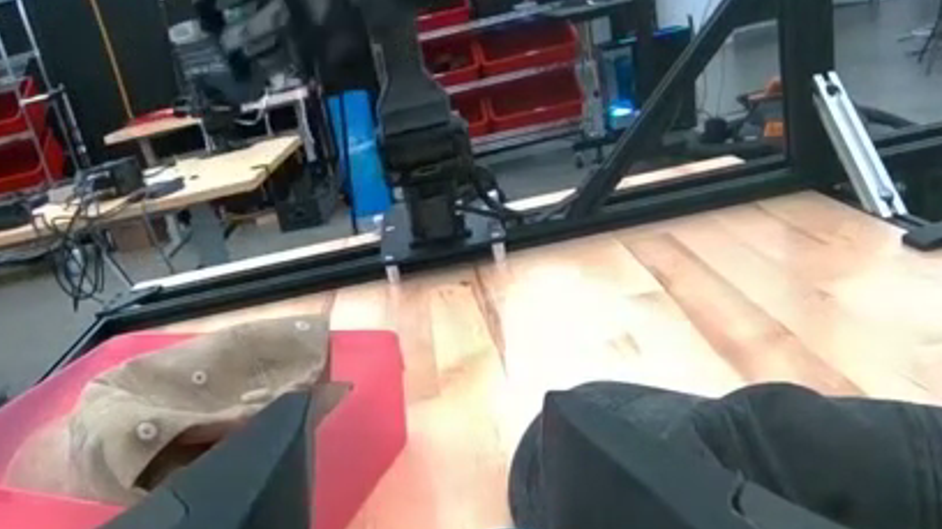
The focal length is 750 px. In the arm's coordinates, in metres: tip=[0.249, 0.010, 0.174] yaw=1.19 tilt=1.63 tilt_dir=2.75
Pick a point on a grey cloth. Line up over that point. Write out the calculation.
Grey cloth: pixel (936, 477)
Where the gripper would land: below the picture
Offset right in the picture ≈ 0.180 m
Offset up in the picture ≈ 0.152 m
Picture right, in the arm's axes = (cos(yaw), sin(yaw)) = (cos(1.19), sin(1.19)) = (0.372, 0.928)
Picture up, in the arm's axes = (-sin(yaw), cos(yaw)) = (-0.928, 0.372)
Move = offset right · picture right + offset up · picture up = 0.180 · (0.372, 0.928) + 0.152 · (-0.928, 0.372) = (-0.074, 0.224) m
Goal = tip + move = (0.249, 0.010) + (-0.074, 0.224) = (0.175, 0.234) m
Distance to move = √((-0.074)² + 0.224²) = 0.236 m
Already lined up (within 0.02 m)? 0.236 ≥ 0.02, so no
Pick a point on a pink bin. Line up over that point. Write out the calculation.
Pink bin: pixel (17, 525)
Where the gripper would land: below the picture
Offset right in the picture ≈ -0.238 m
Offset up in the picture ≈ 0.253 m
Picture right, in the arm's axes = (cos(yaw), sin(yaw)) = (cos(1.19), sin(1.19)) = (0.372, 0.928)
Picture up, in the arm's axes = (-sin(yaw), cos(yaw)) = (-0.928, 0.372)
Move = offset right · picture right + offset up · picture up = -0.238 · (0.372, 0.928) + 0.253 · (-0.928, 0.372) = (-0.323, -0.127) m
Goal = tip + move = (0.249, 0.010) + (-0.323, -0.127) = (-0.074, -0.117) m
Distance to move = √((-0.323)² + (-0.127)²) = 0.347 m
Already lined up (within 0.02 m)? 0.347 ≥ 0.02, so no
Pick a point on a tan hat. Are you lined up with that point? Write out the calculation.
Tan hat: pixel (77, 463)
Where the gripper would land: below the picture
Offset right in the picture ≈ -0.182 m
Offset up in the picture ≈ 0.233 m
Picture right, in the arm's axes = (cos(yaw), sin(yaw)) = (cos(1.19), sin(1.19)) = (0.372, 0.928)
Picture up, in the arm's axes = (-sin(yaw), cos(yaw)) = (-0.928, 0.372)
Move = offset right · picture right + offset up · picture up = -0.182 · (0.372, 0.928) + 0.233 · (-0.928, 0.372) = (-0.284, -0.082) m
Goal = tip + move = (0.249, 0.010) + (-0.284, -0.082) = (-0.035, -0.072) m
Distance to move = √((-0.284)² + (-0.082)²) = 0.296 m
Lined up (within 0.02 m)? 0.296 ≥ 0.02, so no
